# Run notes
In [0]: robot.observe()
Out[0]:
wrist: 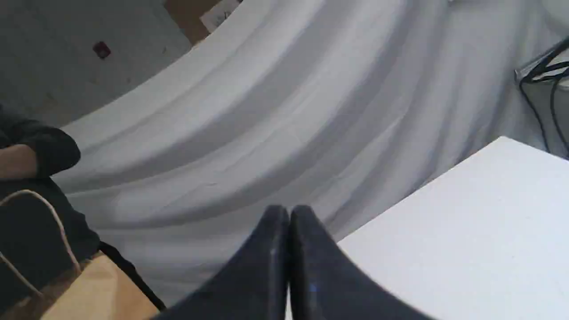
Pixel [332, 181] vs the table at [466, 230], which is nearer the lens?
table at [466, 230]
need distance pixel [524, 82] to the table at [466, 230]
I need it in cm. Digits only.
80.0
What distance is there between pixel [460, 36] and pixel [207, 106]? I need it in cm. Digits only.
75.2
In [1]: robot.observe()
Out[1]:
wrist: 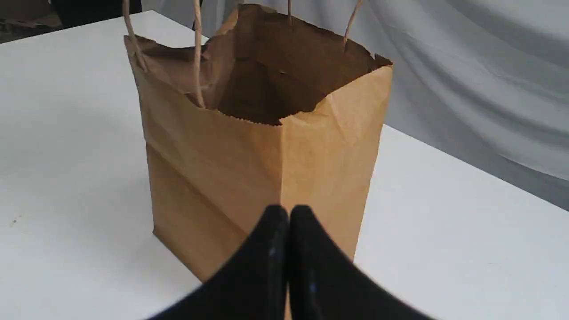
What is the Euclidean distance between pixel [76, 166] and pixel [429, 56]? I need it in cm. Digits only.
106.7
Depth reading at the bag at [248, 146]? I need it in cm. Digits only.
27.6
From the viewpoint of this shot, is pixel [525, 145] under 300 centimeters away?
yes
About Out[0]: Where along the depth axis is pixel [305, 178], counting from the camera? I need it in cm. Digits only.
128.5
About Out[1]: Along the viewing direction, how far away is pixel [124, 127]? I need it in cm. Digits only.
69.9
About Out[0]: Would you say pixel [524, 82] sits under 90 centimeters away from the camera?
no
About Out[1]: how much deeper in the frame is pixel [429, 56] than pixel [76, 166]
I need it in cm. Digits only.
68.1
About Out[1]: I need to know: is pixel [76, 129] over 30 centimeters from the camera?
yes
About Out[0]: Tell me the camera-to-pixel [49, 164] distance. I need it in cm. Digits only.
98.6
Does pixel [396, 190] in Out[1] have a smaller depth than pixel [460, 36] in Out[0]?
yes
